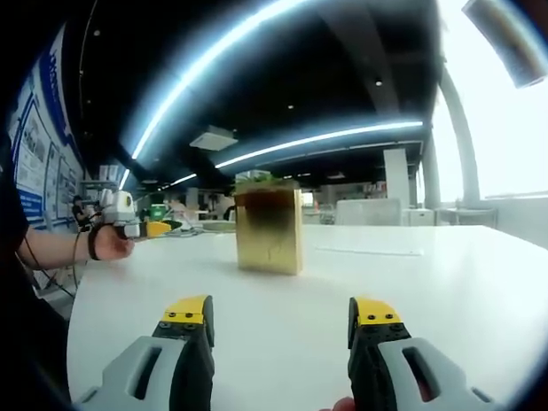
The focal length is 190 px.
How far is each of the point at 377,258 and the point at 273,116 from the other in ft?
11.68

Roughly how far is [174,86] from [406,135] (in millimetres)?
5145

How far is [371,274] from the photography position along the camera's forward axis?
11.09 inches

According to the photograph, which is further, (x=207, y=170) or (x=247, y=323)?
(x=207, y=170)

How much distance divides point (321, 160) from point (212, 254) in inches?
202.14

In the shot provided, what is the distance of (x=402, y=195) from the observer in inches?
169.00

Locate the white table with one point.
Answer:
[454,283]

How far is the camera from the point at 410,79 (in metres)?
1.89

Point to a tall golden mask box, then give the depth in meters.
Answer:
(270, 228), 0.345 meters

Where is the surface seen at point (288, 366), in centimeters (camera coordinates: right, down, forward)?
(0.9, 12.1, 10.3)

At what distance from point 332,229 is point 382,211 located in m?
0.38

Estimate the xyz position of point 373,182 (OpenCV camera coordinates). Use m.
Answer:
(2.948, -0.690, 5.010)

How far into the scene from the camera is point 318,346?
12.4 centimetres

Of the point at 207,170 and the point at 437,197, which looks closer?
the point at 437,197

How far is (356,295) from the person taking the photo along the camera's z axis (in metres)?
0.21

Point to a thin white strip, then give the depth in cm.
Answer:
(368, 252), 42.8 cm

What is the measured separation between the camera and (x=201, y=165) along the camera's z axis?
17.144 feet

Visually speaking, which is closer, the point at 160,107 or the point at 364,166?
the point at 160,107

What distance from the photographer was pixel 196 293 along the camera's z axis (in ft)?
0.78

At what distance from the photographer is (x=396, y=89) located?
222.1 centimetres
